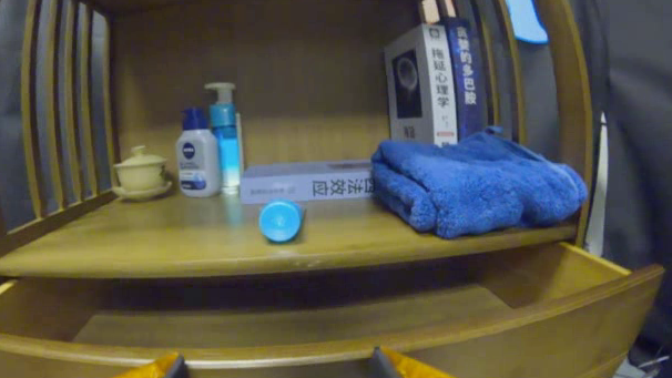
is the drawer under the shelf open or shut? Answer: it's open
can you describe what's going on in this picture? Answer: it's a wooden shelf unit with slatted sides and a drawer below it. on the shelf there are a few bottles, a lidded cup, some books with chinese titles and a crumpled blue towel. two orange-tipped gripper fingers poke in at the bottom.
What's the camera's distance to the point at pixel column 184, row 248? Reply in plain English. Answer: 25.5 centimeters from the camera.
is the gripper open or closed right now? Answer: open, the fingers are apart
Please determine how far apart the small blue cap at pixel column 280, row 222 and the point at pixel column 184, row 248 are. Reply in plain English. Answer: Close to 7.8 centimeters.
